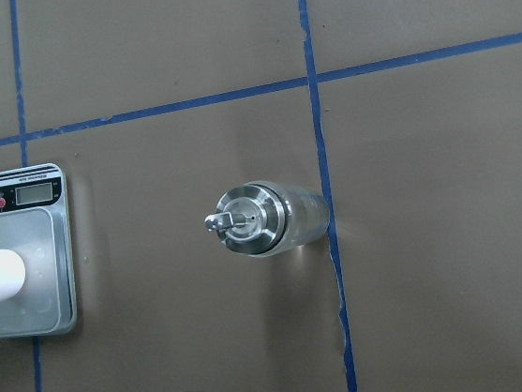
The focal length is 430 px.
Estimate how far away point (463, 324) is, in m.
0.430
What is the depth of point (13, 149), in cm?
57.3
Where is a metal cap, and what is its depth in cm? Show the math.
Pixel: (248, 218)
Opposite edges: (225, 245), (274, 193)
Size in pixels = √((274 - 225)² + (245 - 193)²) = 71 px
Actual size ≈ 5.2 cm
Depth = focal length · actual size / size in pixels = 430 · 5.2 / 71 = 31.5 cm
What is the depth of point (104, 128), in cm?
54.1
